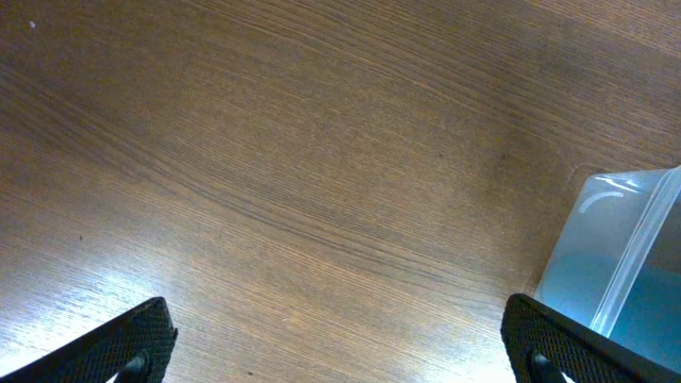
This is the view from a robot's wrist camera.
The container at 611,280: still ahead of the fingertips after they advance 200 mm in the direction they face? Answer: Nope
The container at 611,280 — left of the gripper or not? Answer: Nope
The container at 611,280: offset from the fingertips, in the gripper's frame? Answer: Right: 167 mm, then down: 69 mm, then forward: 95 mm
